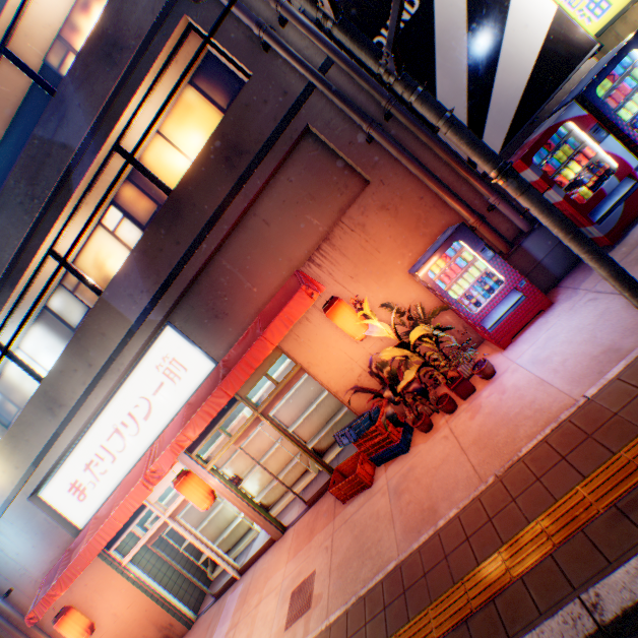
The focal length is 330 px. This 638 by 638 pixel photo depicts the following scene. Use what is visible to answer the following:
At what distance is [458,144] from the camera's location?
3.79 m

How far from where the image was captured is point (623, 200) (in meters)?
5.07

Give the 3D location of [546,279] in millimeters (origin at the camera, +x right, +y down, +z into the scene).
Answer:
(4079, -705, 5806)

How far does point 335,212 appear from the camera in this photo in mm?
6666

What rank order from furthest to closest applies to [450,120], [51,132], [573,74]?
1. [51,132]
2. [573,74]
3. [450,120]

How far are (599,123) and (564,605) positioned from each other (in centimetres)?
639

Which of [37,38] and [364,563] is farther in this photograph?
[37,38]

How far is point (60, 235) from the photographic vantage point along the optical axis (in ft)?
23.8

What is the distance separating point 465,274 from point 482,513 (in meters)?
3.60

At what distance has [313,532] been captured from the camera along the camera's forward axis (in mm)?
6740

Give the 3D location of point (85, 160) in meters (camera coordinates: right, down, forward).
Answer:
(-4.80, -3.28, 6.72)

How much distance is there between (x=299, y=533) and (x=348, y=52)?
966 centimetres

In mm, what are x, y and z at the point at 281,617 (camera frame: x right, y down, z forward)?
(-629, 5085, 5570)

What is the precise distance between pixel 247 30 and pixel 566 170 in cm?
611

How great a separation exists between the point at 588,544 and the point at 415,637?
79.2 inches

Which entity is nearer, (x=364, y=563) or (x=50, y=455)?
(x=364, y=563)

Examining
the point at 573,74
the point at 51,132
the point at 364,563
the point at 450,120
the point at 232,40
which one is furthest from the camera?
the point at 51,132

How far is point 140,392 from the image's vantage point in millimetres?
7774

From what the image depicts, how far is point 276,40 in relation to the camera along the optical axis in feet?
18.5

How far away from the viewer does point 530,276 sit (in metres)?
5.82

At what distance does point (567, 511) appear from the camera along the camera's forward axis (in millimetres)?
3008

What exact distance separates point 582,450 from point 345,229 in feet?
16.1

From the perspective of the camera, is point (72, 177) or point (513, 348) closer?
point (513, 348)
